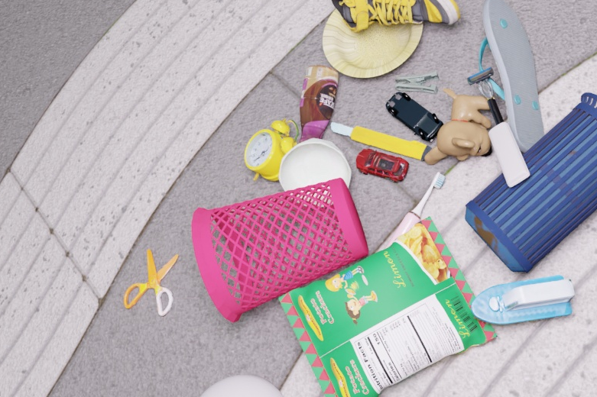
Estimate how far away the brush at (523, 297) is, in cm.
96.1
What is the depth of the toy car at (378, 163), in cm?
114.9
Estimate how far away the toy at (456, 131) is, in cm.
109.9
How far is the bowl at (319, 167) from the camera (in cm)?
115.1
